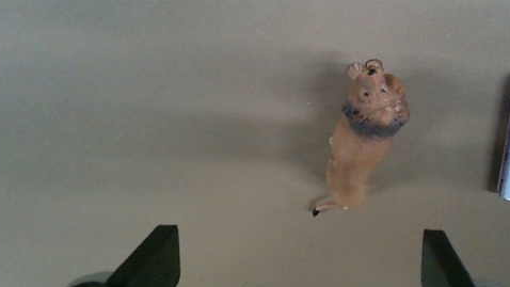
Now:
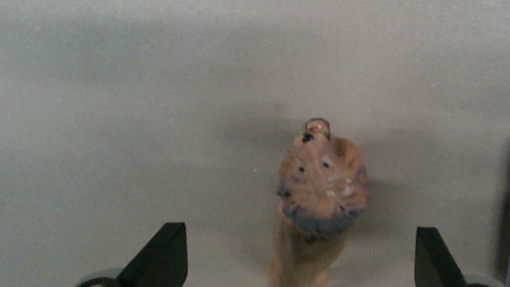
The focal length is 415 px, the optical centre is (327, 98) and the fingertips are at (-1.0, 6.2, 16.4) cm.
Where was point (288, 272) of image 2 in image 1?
[346, 171]
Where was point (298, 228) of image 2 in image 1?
[360, 135]
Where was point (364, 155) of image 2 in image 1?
[403, 86]
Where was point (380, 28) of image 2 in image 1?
out of view
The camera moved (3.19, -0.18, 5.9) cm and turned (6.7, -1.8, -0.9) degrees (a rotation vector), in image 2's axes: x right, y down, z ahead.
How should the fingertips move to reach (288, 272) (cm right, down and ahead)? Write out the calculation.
Match in image 1: (346, 171)
Lens distortion: small
With the camera's turn undone = (346, 171) rotated by (-6.7, 1.8, 0.9) degrees = (358, 223)
Shift in x = 358 - 288 = 70 px
Pixels from centre = 358 - 327 = 31 px
Depth = (focal length * move right - pixels from centre * move ahead) / shift = (415 * 3.19 - 31 * 5.9) / 70 = (1323.85 - 182.9) / 70 = 1140.95 / 70 = 16.3 cm
Right of the camera = (x - centre x) * depth / focal length = (288 - 327) * 16.3 / 415 = -1.5 cm
Down from the camera = (y - centre y) * depth / focal length = (272 - 98) * 16.3 / 415 = 6.8 cm
From the fingertips = (right, down, depth) - fingertips = (-1.5, 6.8, 16.3) - (-1.0, 6.2, 16.4) = (-0.5, 0.6, -0.1) cm
Between the fingers? yes
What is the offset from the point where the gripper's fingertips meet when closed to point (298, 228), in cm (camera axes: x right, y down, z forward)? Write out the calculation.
Match in image 1: (360, 135)
Lens distortion: small
With the camera's turn undone = (360, 135) rotated by (-6.7, 1.8, 0.9) degrees = (373, 185)
Shift in x = 373 - 298 = 75 px
Pixels from centre = 373 - 327 = 46 px
Depth = (focal length * move right - pixels from centre * move ahead) / shift = (415 * 3.19 - 46 * 5.9) / 75 = (1323.85 - 271.4) / 75 = 1052.45 / 75 = 14.0 cm
Right of the camera = (x - centre x) * depth / focal length = (298 - 327) * 14.0 / 415 = -1.0 cm
Down from the camera = (y - centre y) * depth / focal length = (228 - 98) * 14.0 / 415 = 4.4 cm
From the fingertips = (right, down, depth) - fingertips = (-1.0, 4.4, 14.0) - (-1.0, 6.2, 16.4) = (0.0, -1.8, -2.4) cm
Between the fingers? no
